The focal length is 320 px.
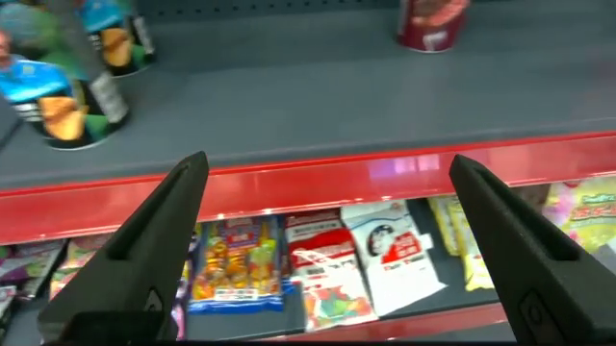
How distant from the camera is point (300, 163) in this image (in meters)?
0.226

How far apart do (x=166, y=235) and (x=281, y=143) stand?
15.8 cm

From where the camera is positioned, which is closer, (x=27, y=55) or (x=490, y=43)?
(x=27, y=55)

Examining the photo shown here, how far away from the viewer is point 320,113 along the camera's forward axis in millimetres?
268

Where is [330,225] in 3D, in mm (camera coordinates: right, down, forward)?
(49, 93, 637)

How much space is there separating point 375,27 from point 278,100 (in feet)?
0.663

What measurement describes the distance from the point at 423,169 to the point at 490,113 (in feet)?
0.266

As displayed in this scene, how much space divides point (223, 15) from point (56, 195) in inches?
12.81

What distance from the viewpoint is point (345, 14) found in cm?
43.4

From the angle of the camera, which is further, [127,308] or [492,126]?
[492,126]

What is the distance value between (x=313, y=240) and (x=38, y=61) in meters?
0.491

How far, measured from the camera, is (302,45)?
37.0 centimetres

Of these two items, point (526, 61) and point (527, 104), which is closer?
point (527, 104)

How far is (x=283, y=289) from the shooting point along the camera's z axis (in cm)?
57.2

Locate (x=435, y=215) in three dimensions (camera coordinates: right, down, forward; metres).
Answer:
(0.281, 0.079, 0.685)

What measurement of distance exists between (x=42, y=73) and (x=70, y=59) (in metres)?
0.019

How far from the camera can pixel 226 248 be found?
60.2 cm

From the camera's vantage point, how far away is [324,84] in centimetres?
30.5

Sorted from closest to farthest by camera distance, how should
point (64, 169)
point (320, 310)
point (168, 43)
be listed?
point (64, 169) < point (168, 43) < point (320, 310)

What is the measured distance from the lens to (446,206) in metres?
0.682

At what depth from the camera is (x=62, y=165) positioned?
22.9cm

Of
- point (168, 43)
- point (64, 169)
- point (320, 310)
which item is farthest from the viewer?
point (320, 310)

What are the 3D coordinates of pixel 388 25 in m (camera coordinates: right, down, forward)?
(0.106, -0.197, 0.403)
